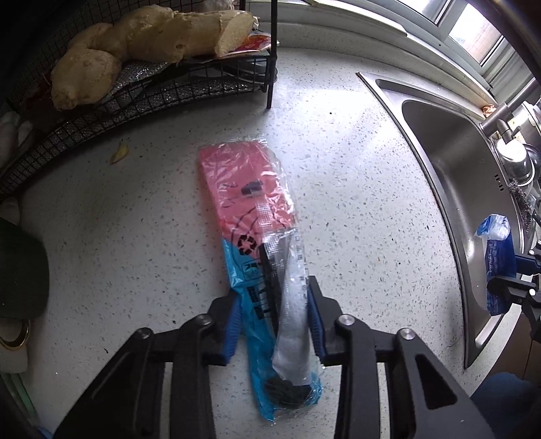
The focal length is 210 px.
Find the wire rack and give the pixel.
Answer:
(142, 91)

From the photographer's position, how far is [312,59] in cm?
20.2

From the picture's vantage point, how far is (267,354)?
9.9 centimetres

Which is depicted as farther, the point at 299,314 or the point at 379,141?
the point at 379,141

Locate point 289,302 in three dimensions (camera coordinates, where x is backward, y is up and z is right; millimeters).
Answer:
(-93, -36, 8)

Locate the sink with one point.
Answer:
(450, 189)

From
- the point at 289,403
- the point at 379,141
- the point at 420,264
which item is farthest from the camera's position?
the point at 379,141

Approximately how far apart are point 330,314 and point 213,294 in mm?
72

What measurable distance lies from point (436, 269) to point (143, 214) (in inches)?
9.70

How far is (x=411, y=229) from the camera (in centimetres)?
14.7

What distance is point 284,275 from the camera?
95 millimetres

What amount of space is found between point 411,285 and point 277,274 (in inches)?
4.67

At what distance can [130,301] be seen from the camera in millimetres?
109

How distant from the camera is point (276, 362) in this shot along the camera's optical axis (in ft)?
0.29

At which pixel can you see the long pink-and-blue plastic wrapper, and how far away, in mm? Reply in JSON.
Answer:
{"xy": [260, 250], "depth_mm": 98}

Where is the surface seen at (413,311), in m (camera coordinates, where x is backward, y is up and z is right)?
(-0.127, -0.069, 0.114)

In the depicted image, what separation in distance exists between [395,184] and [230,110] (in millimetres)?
161

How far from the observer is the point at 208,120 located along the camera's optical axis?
15.3cm

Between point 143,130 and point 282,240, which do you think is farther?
point 143,130

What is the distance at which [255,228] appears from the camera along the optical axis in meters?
0.10
